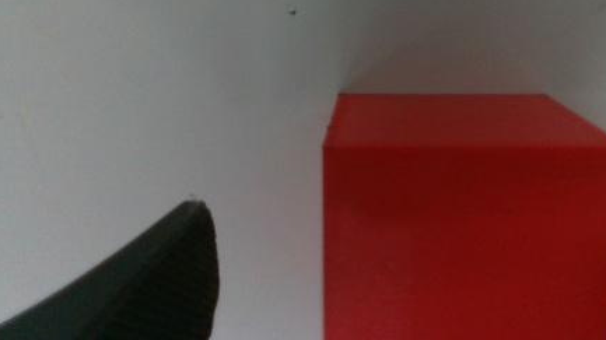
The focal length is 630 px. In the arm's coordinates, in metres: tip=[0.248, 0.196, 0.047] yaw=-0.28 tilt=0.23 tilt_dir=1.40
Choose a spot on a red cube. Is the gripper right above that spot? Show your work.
Red cube: pixel (470, 214)
Going straight down, the gripper lands at: (409, 255)
Error right in the picture ≈ 0.011 m
Error up in the picture ≈ 0.010 m
Picture right, in the arm's axes = (cos(yaw), sin(yaw)) = (cos(-0.28), sin(-0.28)) = (0.961, -0.276)
Picture up, in the arm's axes = (-sin(yaw), cos(yaw)) = (0.276, 0.961)
Move = error right · picture right + error up · picture up = 0.011 · (0.961, -0.276) + 0.010 · (0.276, 0.961) = (0.013, 0.007) m
New position = tip + move = (0.248, 0.196) + (0.013, 0.007) = (0.261, 0.203) m
Length of the move = √(0.013² + 0.007²) = 0.015 m
Lined up (within 0.02 m)? 0.015 < 0.02, so yes
